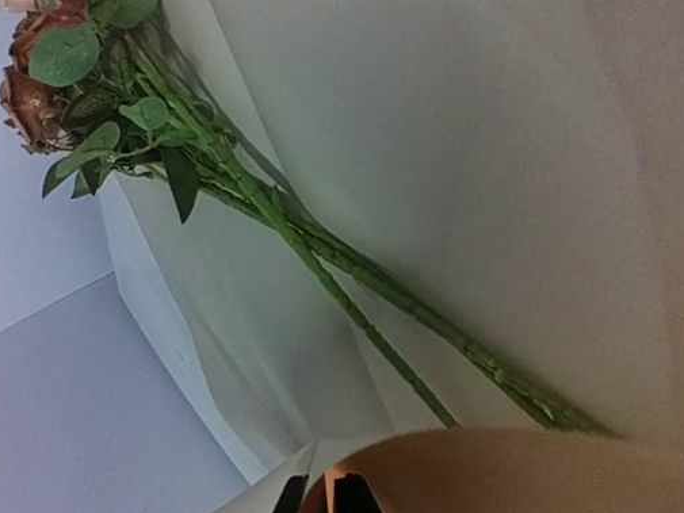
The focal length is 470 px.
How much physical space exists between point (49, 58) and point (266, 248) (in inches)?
5.68

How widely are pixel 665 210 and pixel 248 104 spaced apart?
15.4 cm

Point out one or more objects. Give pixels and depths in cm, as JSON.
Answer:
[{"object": "green stems", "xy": [374, 288], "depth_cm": 16.7}]

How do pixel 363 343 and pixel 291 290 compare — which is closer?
pixel 363 343

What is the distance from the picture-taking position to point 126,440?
0.594 m

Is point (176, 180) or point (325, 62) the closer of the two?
point (325, 62)

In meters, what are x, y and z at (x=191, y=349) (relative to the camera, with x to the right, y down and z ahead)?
(-0.154, 0.096, 0.457)

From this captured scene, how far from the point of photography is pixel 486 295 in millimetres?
133

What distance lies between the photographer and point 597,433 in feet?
0.395

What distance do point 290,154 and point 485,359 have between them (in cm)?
10.2

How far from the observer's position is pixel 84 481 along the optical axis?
1.771ft

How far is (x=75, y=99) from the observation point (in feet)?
0.644

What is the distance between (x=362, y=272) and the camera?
0.168m

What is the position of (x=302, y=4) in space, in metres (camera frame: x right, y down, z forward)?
(-0.012, -0.080, 0.133)

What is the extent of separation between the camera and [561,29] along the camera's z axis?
0.083 metres

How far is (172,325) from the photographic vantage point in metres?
0.482

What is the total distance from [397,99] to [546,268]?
0.061m

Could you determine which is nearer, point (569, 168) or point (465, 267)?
point (569, 168)
